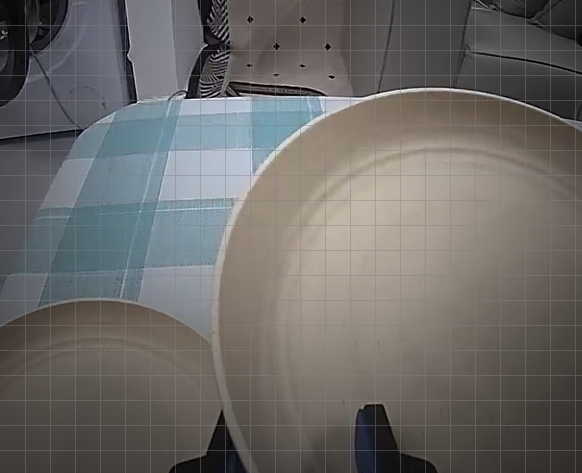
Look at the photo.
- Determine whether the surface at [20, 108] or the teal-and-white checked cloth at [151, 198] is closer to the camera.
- The teal-and-white checked cloth at [151, 198] is in front.
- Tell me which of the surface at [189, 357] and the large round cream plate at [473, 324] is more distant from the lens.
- The surface at [189, 357] is further away.
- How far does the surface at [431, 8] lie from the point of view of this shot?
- Roughly 933 mm.
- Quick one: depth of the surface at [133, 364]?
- Close to 253 mm.
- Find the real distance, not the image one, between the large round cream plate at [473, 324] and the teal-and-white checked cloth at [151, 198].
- Straight line: 298 mm.
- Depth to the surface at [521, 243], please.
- It's about 170 mm away.
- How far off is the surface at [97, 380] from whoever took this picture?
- Close to 245 mm.
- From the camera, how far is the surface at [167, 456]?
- Roughly 219 mm.
